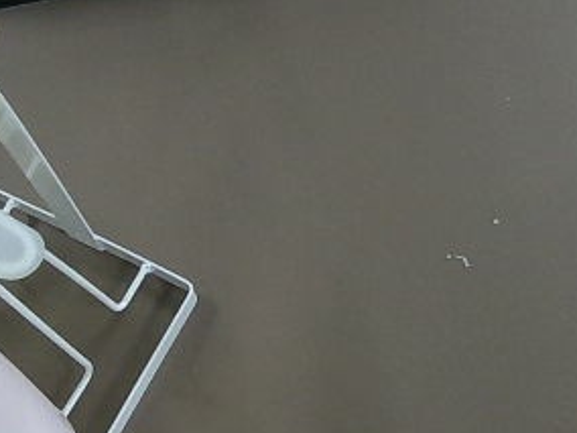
The distance from the camera to the surface at 9,169 is nineteen inches.
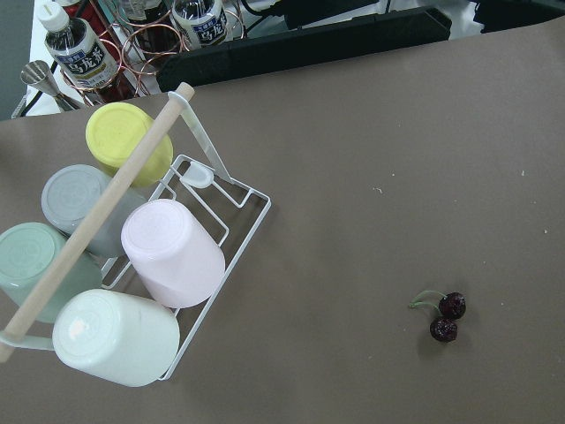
The distance from the camera to the surface at 342,124 is twenty inches.
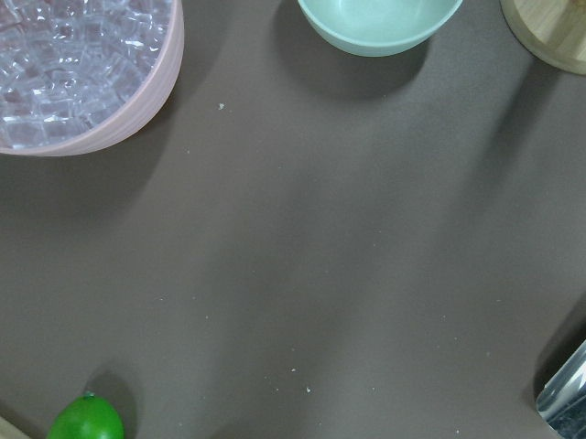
The distance from the camera to the surface at 0,250 is fifteen inches.
